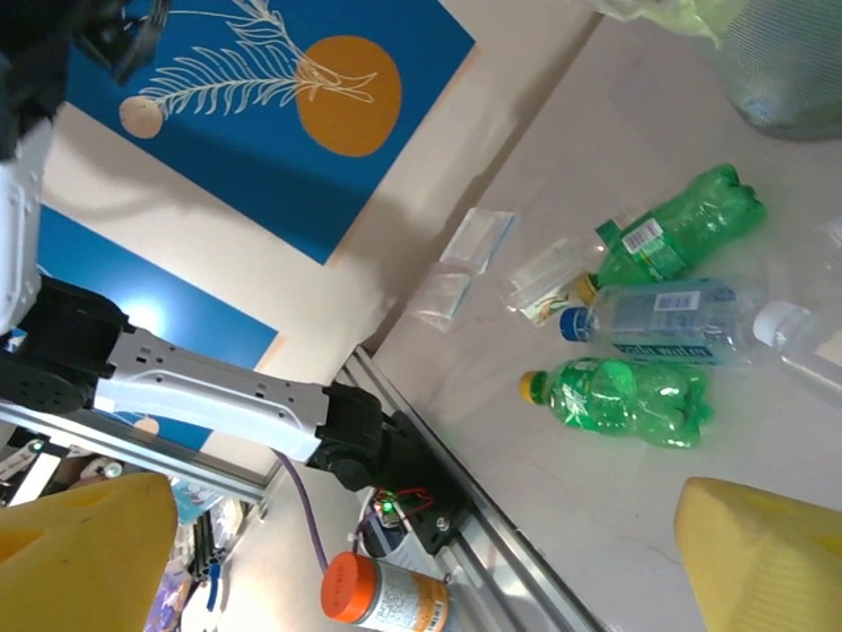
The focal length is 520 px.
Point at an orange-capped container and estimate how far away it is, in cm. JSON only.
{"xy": [370, 593], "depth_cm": 41.5}
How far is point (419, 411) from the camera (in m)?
0.652
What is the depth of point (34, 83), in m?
0.271
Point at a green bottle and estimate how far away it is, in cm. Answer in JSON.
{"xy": [653, 402], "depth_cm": 36.5}
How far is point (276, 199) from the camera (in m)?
0.738
